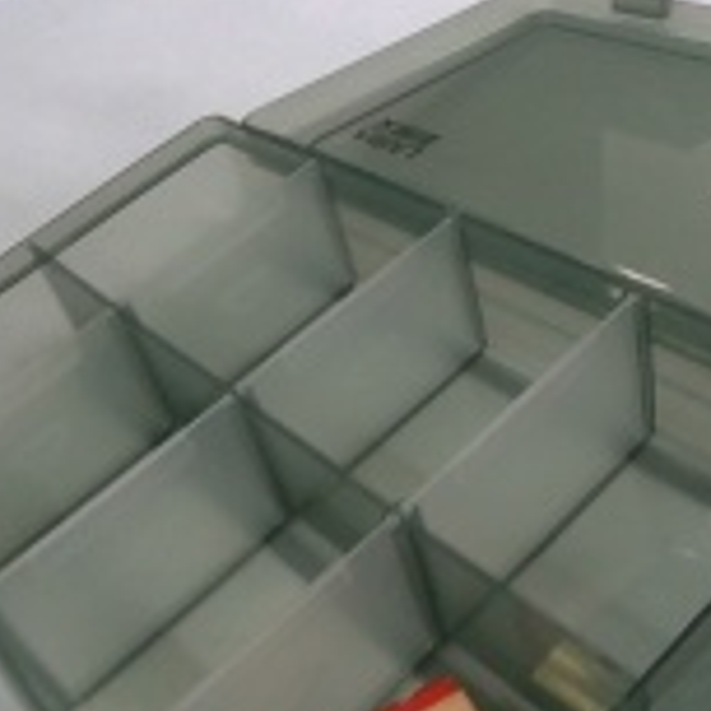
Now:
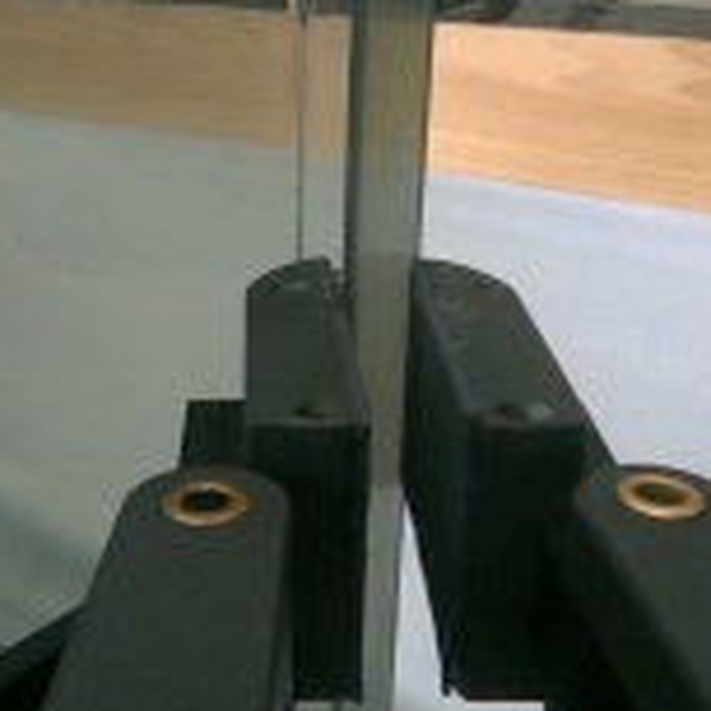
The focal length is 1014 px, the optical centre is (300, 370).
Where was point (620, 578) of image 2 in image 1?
on the gripper
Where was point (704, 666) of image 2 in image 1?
on the gripper
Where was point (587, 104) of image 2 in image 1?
out of view
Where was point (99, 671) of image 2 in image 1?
on the gripper
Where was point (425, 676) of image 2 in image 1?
out of view
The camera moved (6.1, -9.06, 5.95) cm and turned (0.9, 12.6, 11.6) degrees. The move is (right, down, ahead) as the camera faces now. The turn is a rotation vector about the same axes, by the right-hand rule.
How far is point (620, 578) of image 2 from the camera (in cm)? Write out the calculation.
Match in image 1: it moves with the camera, so can't triangulate
Depth ≈ 6.4 cm
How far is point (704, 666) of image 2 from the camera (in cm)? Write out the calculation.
Match in image 1: it moves with the camera, so can't triangulate
Depth ≈ 5.5 cm
